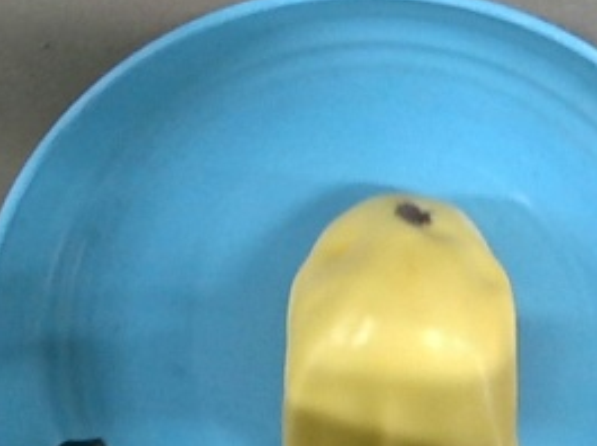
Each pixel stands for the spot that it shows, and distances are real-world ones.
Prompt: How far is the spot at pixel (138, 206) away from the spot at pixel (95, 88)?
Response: 0.032 m.

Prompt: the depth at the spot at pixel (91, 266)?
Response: 0.226 m.

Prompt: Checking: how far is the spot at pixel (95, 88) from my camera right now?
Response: 0.204 m.

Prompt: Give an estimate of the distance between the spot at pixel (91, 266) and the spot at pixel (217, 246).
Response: 0.031 m.

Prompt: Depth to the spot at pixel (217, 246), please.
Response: 0.223 m.

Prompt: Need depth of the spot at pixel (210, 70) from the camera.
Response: 0.205 m.

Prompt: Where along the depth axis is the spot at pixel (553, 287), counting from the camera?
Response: 0.210 m.

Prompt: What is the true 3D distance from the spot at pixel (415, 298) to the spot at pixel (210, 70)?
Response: 0.076 m.

